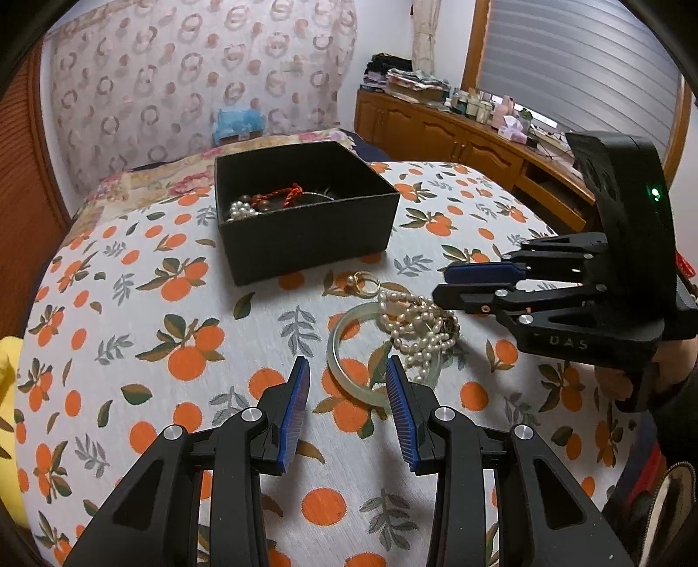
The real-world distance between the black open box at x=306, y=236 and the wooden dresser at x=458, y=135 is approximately 58.2 inches.
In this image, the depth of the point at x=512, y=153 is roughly 38.5 inches.
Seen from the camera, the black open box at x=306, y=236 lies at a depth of 6.9 inches.
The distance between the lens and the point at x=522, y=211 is 13.0 inches.
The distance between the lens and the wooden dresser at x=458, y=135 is 47.4 inches.
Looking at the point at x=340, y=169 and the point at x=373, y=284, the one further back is the point at x=340, y=169.
